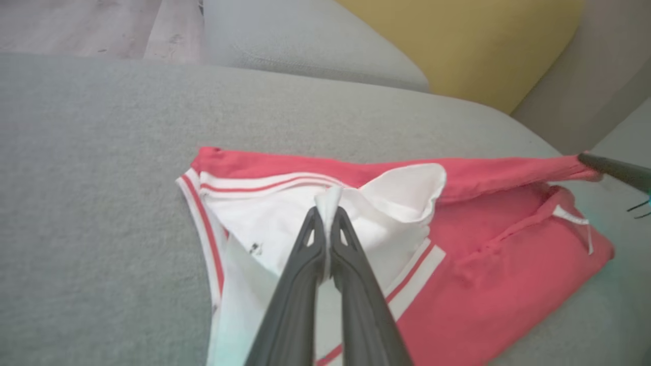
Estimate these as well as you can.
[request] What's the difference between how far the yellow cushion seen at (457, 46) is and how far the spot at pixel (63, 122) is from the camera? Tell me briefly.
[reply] The yellow cushion seen at (457, 46) is farther by 496 mm.
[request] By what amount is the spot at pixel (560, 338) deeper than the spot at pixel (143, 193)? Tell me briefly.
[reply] Roughly 30 mm.
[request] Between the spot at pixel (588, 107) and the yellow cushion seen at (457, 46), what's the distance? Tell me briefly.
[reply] Around 409 mm, point to point.
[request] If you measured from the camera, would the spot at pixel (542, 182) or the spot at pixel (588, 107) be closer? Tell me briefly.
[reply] Closer: the spot at pixel (542, 182)
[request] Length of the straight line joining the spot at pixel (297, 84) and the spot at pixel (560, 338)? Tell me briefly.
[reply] Close to 379 mm.
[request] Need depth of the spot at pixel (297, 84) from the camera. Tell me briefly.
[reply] Approximately 335 mm.
